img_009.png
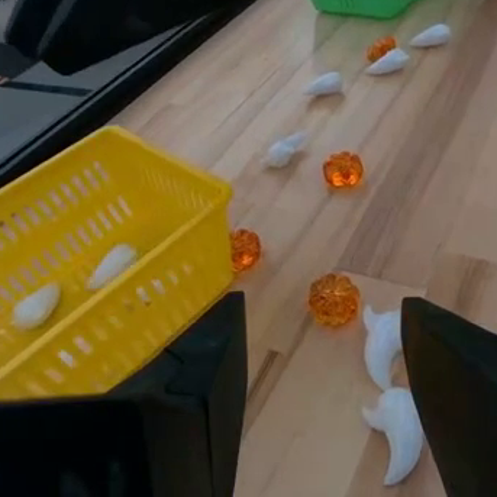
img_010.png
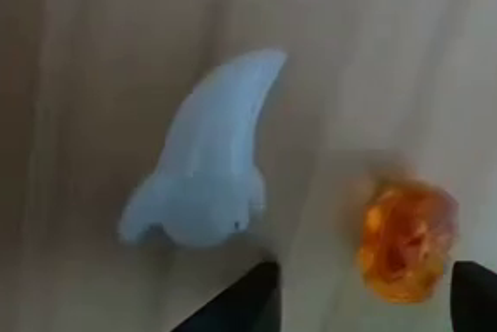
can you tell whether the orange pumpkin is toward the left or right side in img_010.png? right
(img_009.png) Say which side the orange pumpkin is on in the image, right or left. right
